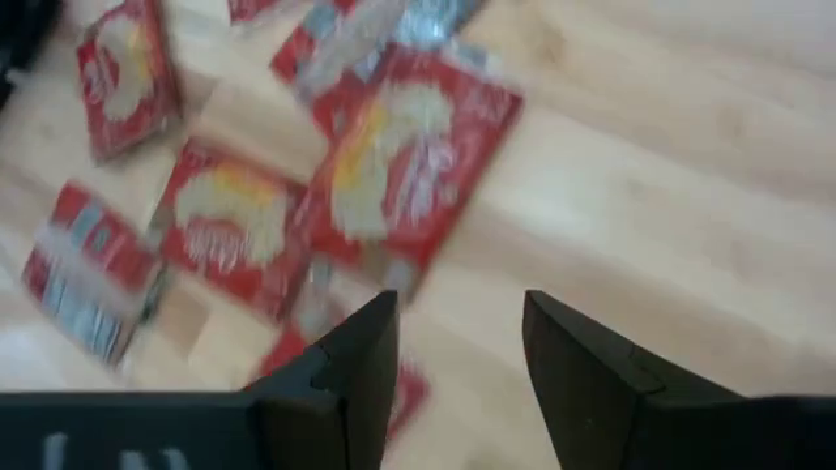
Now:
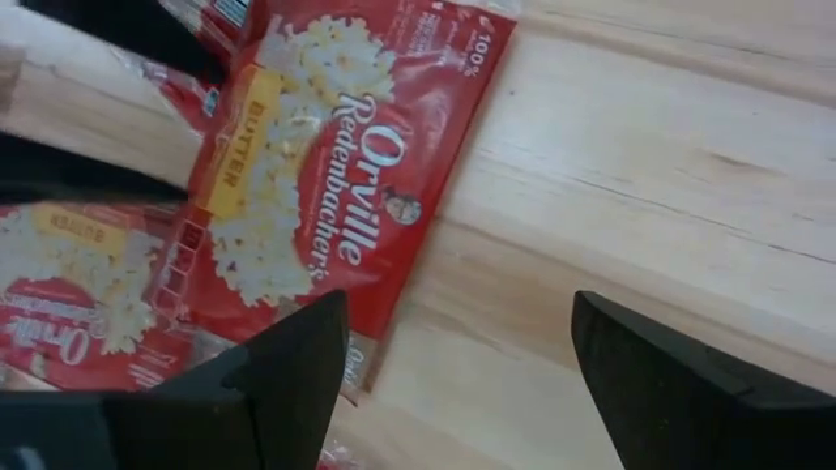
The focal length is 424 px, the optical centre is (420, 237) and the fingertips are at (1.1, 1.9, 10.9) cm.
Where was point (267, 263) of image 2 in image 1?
[362, 219]
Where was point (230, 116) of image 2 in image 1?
[351, 133]
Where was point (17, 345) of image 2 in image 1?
[189, 258]
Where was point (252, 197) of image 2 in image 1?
[359, 179]
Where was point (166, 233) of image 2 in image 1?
[300, 195]
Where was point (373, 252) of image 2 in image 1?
[426, 220]
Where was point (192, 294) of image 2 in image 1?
[314, 232]
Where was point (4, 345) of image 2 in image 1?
[181, 258]
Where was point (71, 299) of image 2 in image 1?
[229, 232]
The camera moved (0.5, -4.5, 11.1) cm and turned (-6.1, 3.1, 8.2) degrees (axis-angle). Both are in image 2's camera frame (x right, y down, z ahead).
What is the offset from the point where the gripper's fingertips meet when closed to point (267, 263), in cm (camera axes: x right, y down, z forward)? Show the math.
In image 1: (362, 219)
Lens distortion: small
With the camera's turn undone = (362, 219) rotated by (6.1, -3.1, -8.2) degrees = (333, 183)
Parallax in y = 183 - 263 = -80 px
Pixels from centre = 183 - 237 = -54 px
Depth = (focal length * move down - pixels from centre * move ahead) / parallax = (424 * (-4.5) - (-54) * 11.1) / (-80) = (-1908 - (-599.4)) / (-80) = -1308.6 / (-80) = 16.4 cm
Right of the camera = (x - centre x) * depth / focal length = (267 - 420) * 16.4 / 424 = -5.9 cm
Down from the camera = (y - centre y) * depth / focal length = (263 - 237) * 16.4 / 424 = 1.0 cm
From the fingertips = (right, down, depth) - fingertips = (-5.9, 1.0, 16.4) - (1.1, 1.9, 10.9) = (-7.0, -0.9, 5.5) cm
Between the fingers? no
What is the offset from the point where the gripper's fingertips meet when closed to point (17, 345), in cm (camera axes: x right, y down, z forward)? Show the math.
In image 1: (189, 258)
Lens distortion: small
With the camera's turn undone = (189, 258) rotated by (6.1, -3.1, -8.2) degrees = (162, 248)
Parallax in x = 162 - 17 = 145 px
Pixels from centre = 162 - 420 = -258 px
Depth = (focal length * move right - pixels from centre * move ahead) / parallax = (424 * 0.5 - (-258) * 11.1) / 145 = (212 - (-2863.8)) / 145 = 3075.8 / 145 = 21.2 cm
Right of the camera ~ -20.4 cm
Down from the camera ~ 5.5 cm
From the fingertips = (right, down, depth) - fingertips = (-20.4, 5.5, 21.2) - (1.1, 1.9, 10.9) = (-21.5, 3.6, 10.3) cm
Between the fingers? no
